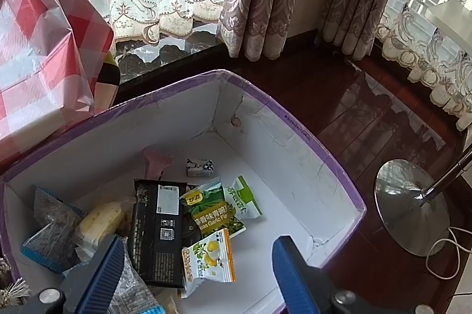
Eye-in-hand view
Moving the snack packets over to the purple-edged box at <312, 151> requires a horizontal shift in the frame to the right.
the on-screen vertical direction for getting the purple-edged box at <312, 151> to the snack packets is down
